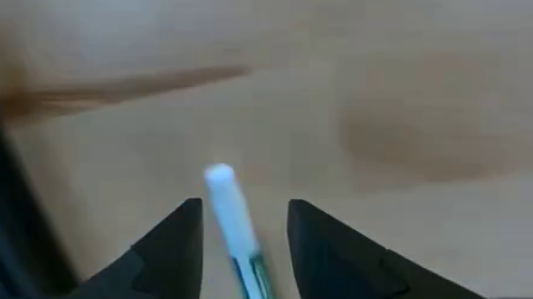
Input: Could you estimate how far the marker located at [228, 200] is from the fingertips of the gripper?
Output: 0.024 meters
